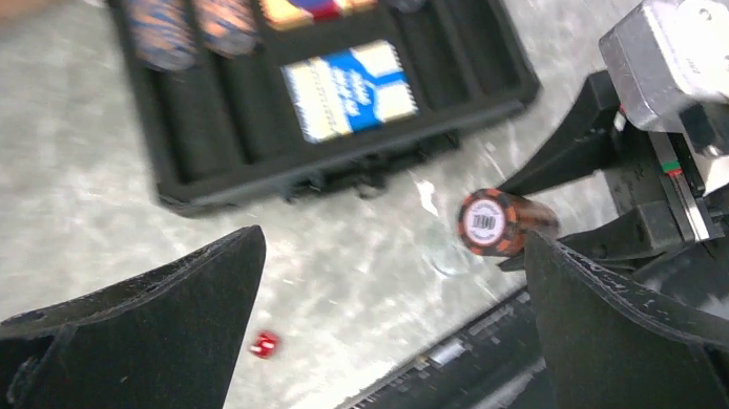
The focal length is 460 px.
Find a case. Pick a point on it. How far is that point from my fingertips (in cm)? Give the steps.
Where the fingertips would meet: at (393, 239), depth ~ 14.9 cm
Case: at (231, 151), depth ~ 35.5 cm
Forward = object depth - fingertip depth = 35.5 - 14.9 = 20.6 cm
Right of the fingertips ~ -13.5 cm
Down from the fingertips ~ -4.5 cm
Distance = sqrt(forward**2 + right**2 + down**2) = sqrt(20.6**2 + (-13.5)**2 + (-4.5)**2) = 25.0 cm
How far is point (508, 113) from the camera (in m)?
0.409
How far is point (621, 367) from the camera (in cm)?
8.2
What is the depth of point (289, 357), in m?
0.400
